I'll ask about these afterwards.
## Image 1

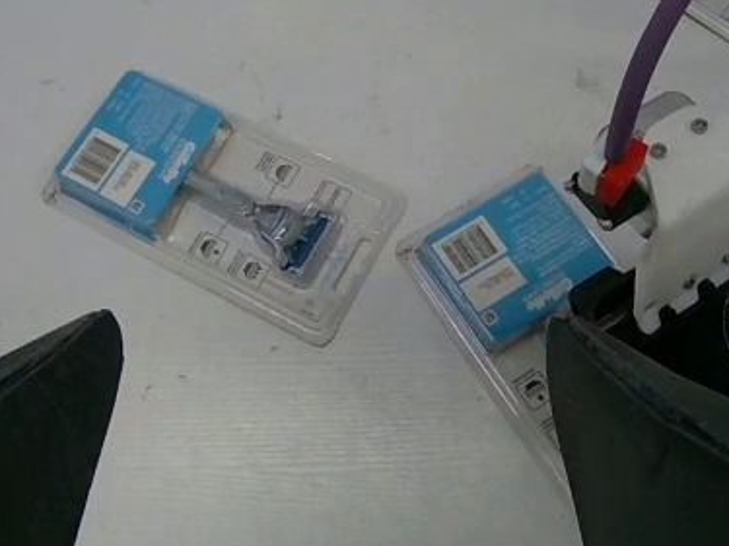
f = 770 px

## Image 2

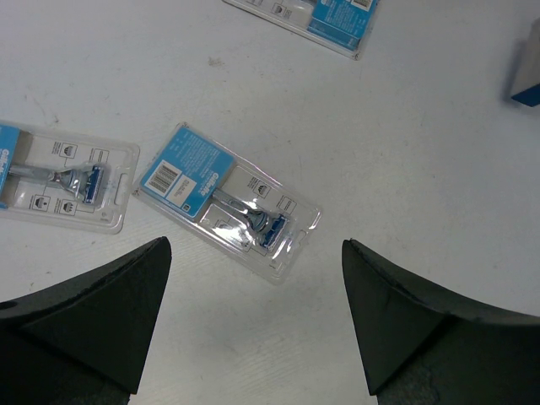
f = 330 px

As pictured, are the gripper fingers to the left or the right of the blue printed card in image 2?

Right.

